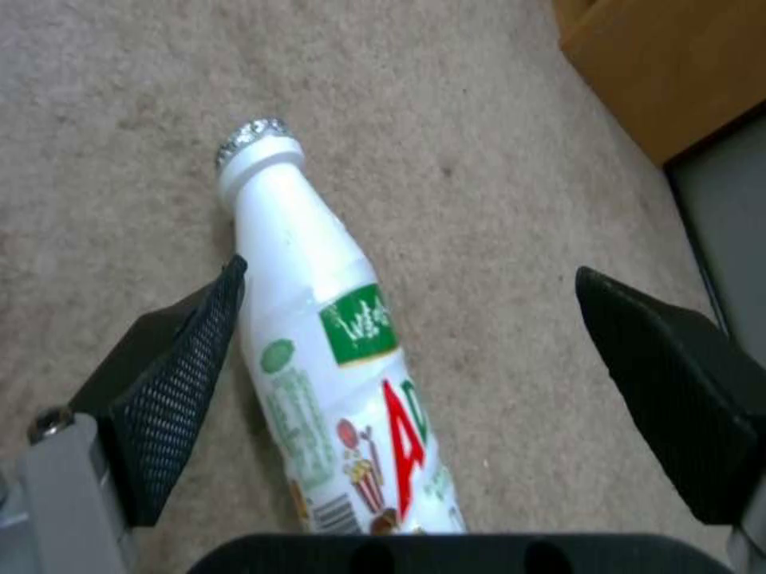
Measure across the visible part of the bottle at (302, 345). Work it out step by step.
Real size ≈ 5.0 cm
Edges: (247, 365), (390, 315)
Apparent size = √((390 − 247)² + (365 − 315)²) = 151 px
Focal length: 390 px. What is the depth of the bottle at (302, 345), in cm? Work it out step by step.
Distance = focal length × real size ÷ apparent size = 390 × 5.0 ÷ 151 = 12.9 cm
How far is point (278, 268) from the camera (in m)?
0.127
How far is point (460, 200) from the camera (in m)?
0.271
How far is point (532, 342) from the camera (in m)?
0.275
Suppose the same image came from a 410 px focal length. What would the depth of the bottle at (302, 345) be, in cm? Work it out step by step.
Distance = focal length × real size ÷ apparent size = 410 × 5.0 ÷ 151 = 13.6 cm
